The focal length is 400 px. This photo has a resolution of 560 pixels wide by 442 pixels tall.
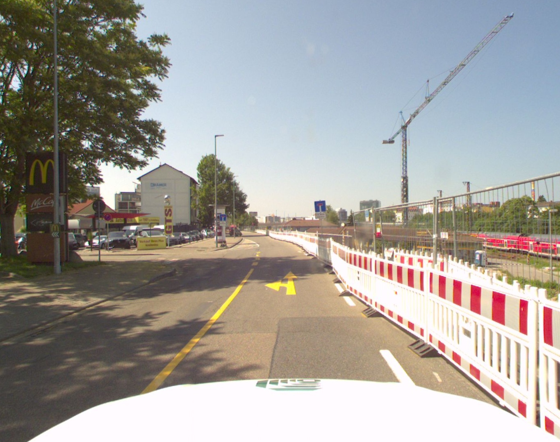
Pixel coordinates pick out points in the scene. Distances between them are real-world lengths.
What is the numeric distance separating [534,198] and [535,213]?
135 mm

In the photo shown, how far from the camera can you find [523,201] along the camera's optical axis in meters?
3.66

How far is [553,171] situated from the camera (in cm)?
321

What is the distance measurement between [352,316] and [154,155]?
54.4 ft

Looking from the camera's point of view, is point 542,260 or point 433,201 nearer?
point 433,201

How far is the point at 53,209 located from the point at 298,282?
33.1 feet

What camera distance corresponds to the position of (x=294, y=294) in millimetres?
9461

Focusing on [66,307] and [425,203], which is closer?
[425,203]

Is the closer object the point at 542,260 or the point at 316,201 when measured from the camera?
the point at 316,201

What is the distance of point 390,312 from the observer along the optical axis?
20.4ft

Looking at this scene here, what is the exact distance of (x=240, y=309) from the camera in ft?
25.8

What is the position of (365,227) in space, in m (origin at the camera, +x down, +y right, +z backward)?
(0.19, 2.29, -10.56)

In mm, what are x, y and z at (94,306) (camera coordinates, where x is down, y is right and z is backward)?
(1937, -4256, -9141)

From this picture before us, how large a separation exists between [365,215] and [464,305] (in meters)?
6.39

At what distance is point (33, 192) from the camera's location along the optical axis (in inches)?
599

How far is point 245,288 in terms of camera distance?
1069cm

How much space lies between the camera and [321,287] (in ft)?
34.0

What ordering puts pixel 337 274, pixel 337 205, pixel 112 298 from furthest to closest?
pixel 337 205, pixel 337 274, pixel 112 298

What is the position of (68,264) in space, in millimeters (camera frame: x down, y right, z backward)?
(1754, -8550, -16198)

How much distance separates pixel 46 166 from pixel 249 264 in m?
8.82

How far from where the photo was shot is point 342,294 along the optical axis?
911 cm

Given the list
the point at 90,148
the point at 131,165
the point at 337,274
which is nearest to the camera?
the point at 337,274

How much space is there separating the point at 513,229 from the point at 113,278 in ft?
39.5
